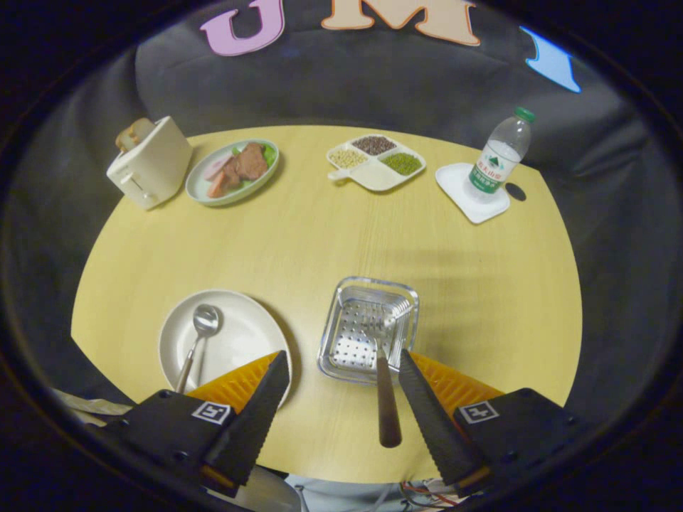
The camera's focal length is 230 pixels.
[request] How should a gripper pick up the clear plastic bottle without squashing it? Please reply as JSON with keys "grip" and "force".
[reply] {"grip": "close around the middle of the bottle and keep it upright", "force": "gentle"}
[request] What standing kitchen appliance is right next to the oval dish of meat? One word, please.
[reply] Toaster
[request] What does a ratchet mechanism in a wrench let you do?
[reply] Turn a fastener without repositioning the wrench
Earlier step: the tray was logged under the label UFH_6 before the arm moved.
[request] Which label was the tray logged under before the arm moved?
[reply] The tray was logged under the label UFH_6.
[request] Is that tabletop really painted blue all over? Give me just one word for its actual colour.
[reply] Yellow
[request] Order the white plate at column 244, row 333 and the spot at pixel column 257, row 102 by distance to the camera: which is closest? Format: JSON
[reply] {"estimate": "white plate at column 244, row 333"}
